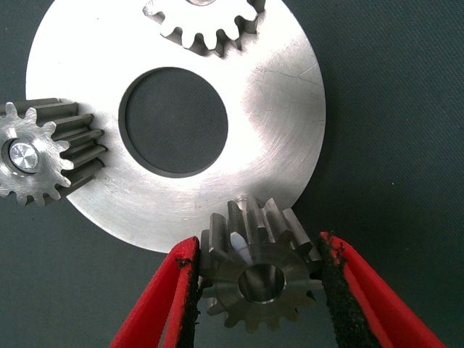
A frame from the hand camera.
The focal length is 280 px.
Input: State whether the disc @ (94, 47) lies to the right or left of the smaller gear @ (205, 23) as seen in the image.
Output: left
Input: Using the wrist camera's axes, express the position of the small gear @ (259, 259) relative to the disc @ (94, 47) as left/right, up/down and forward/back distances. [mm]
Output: 67 to the right, 79 down, 34 back
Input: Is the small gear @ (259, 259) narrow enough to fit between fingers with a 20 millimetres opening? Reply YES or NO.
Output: NO
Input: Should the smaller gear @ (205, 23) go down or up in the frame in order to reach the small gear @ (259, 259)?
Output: down
